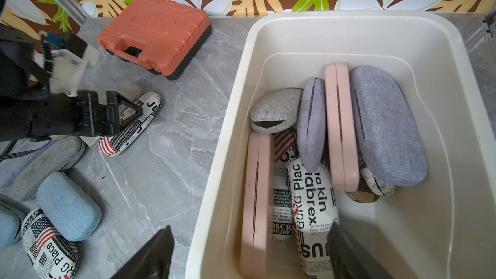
### Is a left pan the correct fix for the pink case at (x=342, y=142) being off-centre?
no

### If the storage box at (x=438, y=232) were pushed to the right in the image, would it end up nearer the photo's centre?
no

### To slip past the storage box at (x=438, y=232) without contact, should the gripper travel along the right or left part of the frame?
left

